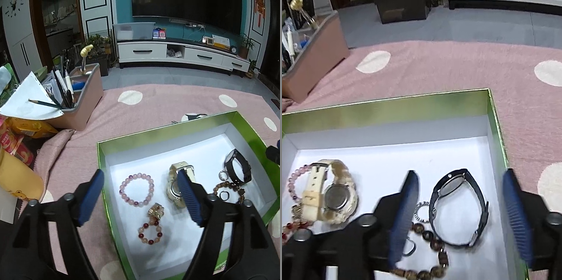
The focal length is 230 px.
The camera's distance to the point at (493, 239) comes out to 19 cm.
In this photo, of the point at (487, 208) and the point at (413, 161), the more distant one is the point at (413, 161).
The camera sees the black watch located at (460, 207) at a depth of 22 cm.
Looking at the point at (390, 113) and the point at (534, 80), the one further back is the point at (534, 80).
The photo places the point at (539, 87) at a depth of 30 cm.
